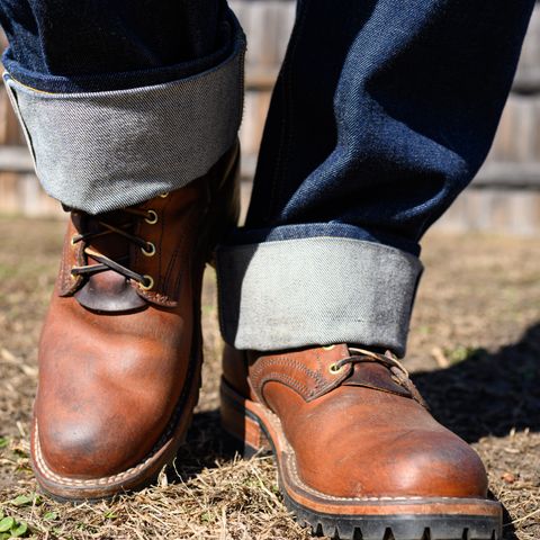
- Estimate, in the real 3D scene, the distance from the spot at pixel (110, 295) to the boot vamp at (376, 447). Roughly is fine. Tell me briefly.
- It comes to 0.22 m.
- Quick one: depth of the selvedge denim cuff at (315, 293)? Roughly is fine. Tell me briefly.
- I'd say 0.89 m.
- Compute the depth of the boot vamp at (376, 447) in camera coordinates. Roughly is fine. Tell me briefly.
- 0.80 m or so.
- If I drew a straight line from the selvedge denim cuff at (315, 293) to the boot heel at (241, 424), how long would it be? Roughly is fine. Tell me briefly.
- I get 0.13 m.
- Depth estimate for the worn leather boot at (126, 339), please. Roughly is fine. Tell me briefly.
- The depth is 0.87 m.
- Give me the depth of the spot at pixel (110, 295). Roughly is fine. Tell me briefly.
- That's 0.88 m.
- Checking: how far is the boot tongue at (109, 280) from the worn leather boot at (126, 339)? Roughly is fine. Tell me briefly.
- ~0.04 m
